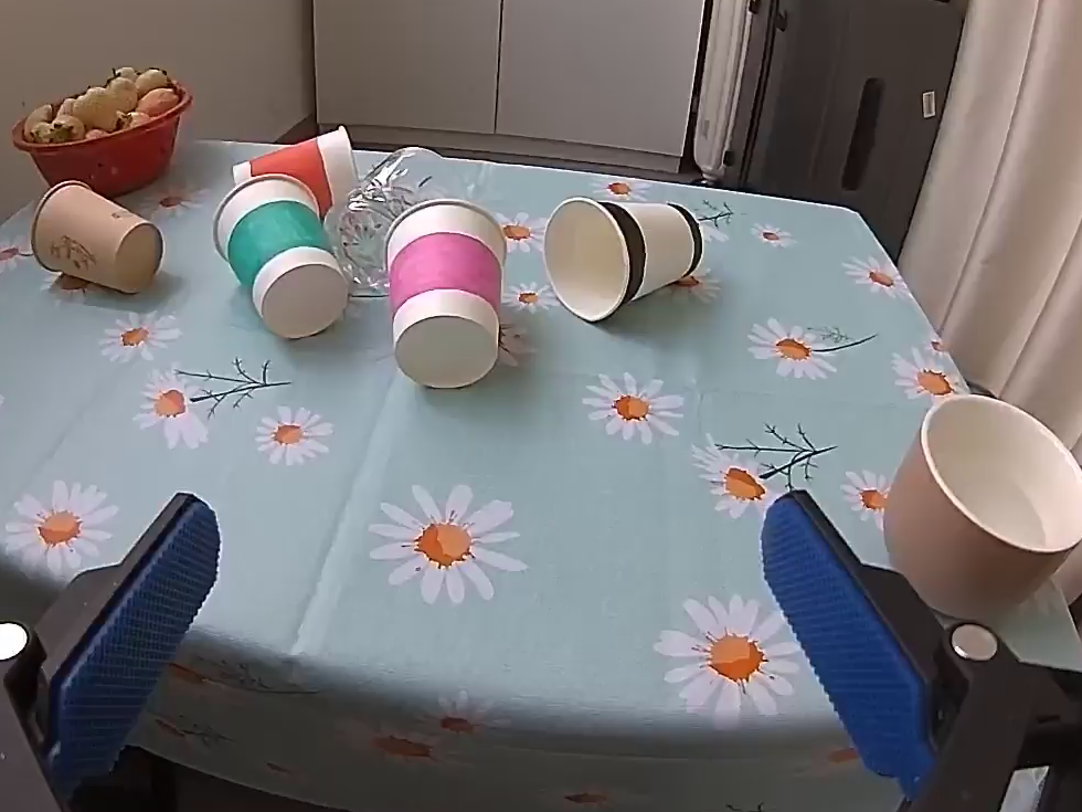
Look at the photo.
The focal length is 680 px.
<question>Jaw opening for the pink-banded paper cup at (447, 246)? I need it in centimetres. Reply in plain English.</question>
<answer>The true width of the pink-banded paper cup at (447, 246) is 5.9 centimetres.</answer>
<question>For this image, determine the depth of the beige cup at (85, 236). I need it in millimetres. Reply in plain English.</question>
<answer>Along the camera's viewing axis, the beige cup at (85, 236) is 403 millimetres out.</answer>
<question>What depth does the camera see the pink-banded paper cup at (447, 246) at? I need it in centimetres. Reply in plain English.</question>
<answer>The pink-banded paper cup at (447, 246) sits 37.2 centimetres from the camera.</answer>
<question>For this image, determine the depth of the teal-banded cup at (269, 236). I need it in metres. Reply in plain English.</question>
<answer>From the lens, the teal-banded cup at (269, 236) is about 0.382 metres away.</answer>
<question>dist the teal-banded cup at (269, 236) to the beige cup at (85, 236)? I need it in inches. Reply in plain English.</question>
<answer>Measured point to point, the teal-banded cup at (269, 236) and the beige cup at (85, 236) are 5.8 inches apart.</answer>
